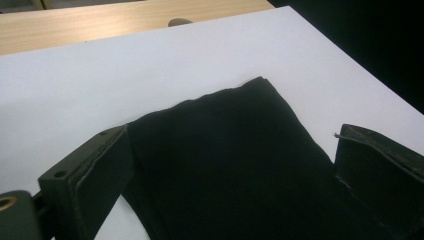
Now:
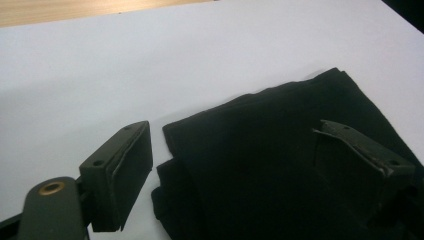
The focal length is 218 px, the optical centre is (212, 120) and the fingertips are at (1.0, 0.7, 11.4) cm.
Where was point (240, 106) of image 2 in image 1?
[182, 110]
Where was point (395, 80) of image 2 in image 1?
[309, 83]
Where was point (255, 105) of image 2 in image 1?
[194, 109]
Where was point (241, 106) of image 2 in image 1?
[183, 110]
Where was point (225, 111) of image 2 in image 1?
[171, 114]
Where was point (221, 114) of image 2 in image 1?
[166, 115]
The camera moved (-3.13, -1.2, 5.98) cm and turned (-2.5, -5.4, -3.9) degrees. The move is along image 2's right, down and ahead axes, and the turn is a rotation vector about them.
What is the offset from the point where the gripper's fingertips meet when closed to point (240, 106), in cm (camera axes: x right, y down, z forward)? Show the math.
Same point in image 1: (182, 110)
Lens distortion: small
Without the rotation = (182, 110) rotated by (2.5, 5.4, 3.9) degrees = (204, 99)
Disparity in x = 204 - 240 = -36 px
Pixels from centre = 204 - 212 = -8 px
Depth = (focal length * move right - pixels from centre * move ahead) / disparity = (218 * (-3.13) - (-8) * 5.98) / (-36) = (-682.34 - (-47.84)) / (-36) = -634.5 / (-36) = 17.6 cm
Right of the camera = (x - centre x) * depth / focal length = (240 - 212) * 17.6 / 218 = 2.3 cm
Down from the camera = (y - centre y) * depth / focal length = (106 - 120) * 17.6 / 218 = -1.1 cm
Offset = (right, down, depth) - fingertips = (2.3, -1.1, 17.6) - (1.0, 0.7, 11.4) = (1.3, -1.8, 6.2) cm
Would closing now pinch that exact spot? no
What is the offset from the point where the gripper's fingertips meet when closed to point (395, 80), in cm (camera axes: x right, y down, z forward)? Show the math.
Same point in image 1: (309, 83)
Lens distortion: small
Without the rotation = (309, 83) rotated by (2.5, 5.4, 3.9) degrees = (338, 79)
Disparity in x = 338 - 395 = -57 px
Pixels from centre = 338 - 212 = 126 px
Depth = (focal length * move right - pixels from centre * move ahead) / disparity = (218 * (-3.13) - 126 * 5.98) / (-57) = (-682.34 - 753.48) / (-57) = -1435.82 / (-57) = 25.2 cm
Right of the camera ~ 21.4 cm
Down from the camera ~ -4.7 cm
Offset = (right, down, depth) - fingertips = (21.4, -4.7, 25.2) - (1.0, 0.7, 11.4) = (20.4, -5.4, 13.8) cm
Would closing now pinch that exact spot? no
